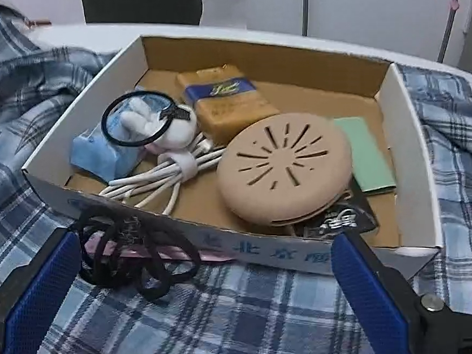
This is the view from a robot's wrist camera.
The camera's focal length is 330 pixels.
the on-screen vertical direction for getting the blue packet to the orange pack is up
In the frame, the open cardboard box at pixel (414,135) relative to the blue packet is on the right.
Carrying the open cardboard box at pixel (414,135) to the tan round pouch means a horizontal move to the left in the frame.
